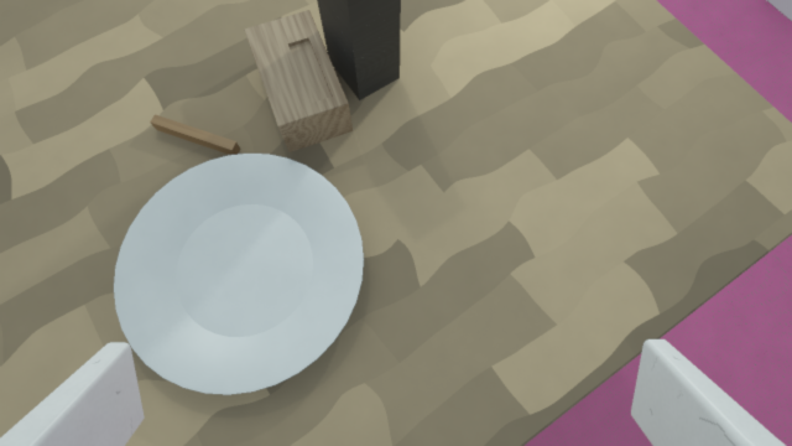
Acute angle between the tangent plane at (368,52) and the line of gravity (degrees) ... 0
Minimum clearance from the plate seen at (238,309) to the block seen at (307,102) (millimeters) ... 14
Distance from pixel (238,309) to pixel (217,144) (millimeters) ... 154
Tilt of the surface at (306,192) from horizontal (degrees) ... 17
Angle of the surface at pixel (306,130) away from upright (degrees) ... 0
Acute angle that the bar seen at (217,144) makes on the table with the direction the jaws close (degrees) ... 20
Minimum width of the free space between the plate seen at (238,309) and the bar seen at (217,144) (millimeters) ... 9
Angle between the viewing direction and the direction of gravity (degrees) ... 20
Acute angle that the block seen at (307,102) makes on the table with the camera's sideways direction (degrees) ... 69
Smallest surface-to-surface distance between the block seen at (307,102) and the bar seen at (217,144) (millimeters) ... 42
